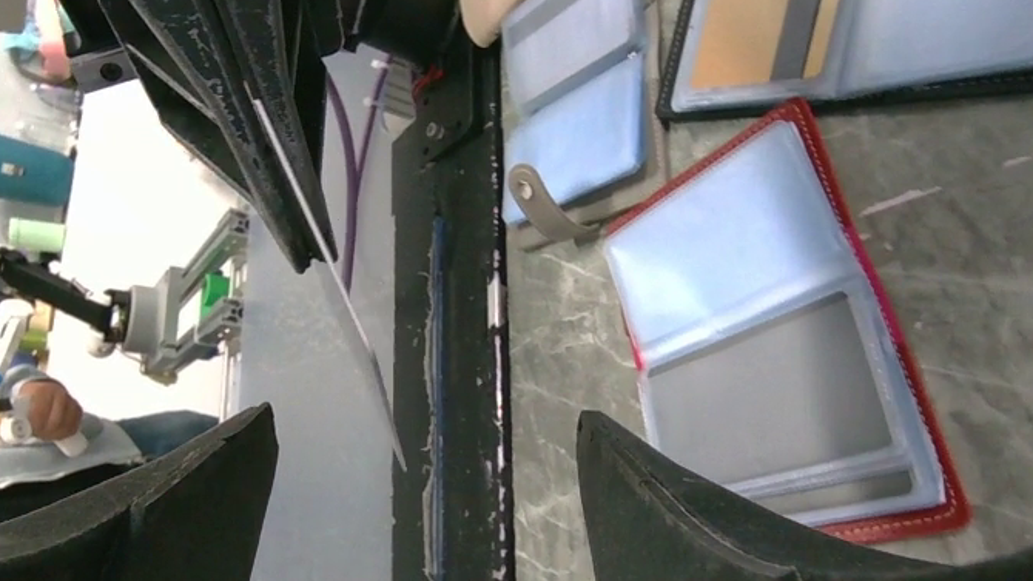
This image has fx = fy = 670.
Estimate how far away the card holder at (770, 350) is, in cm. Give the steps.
Real span ≈ 9.6 cm
Opposite edges: (643, 406), (888, 309)
Span in the image = √((888 − 643)² + (406 − 309)²) = 264 px
Distance from the camera = focal length × real span / span in the image = 670 × 9.6 / 264 = 24.4 cm
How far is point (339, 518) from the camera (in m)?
0.529
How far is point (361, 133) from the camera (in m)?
0.594
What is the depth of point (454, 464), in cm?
41.2
